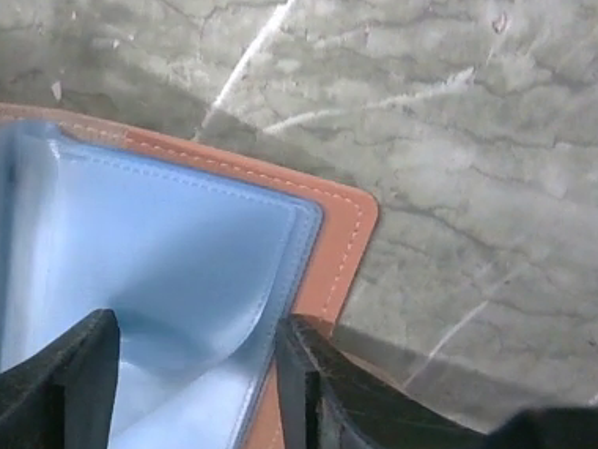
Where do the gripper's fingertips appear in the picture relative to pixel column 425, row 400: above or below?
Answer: In the picture, the gripper's fingertips are above pixel column 425, row 400.
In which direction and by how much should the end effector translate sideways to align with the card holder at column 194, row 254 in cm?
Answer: Probably 0.3 cm to the left.
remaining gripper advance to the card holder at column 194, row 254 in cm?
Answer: 1.1 cm in the pointing direction.
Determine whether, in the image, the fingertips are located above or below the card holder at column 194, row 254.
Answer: In the image, the fingertips are below the card holder at column 194, row 254.
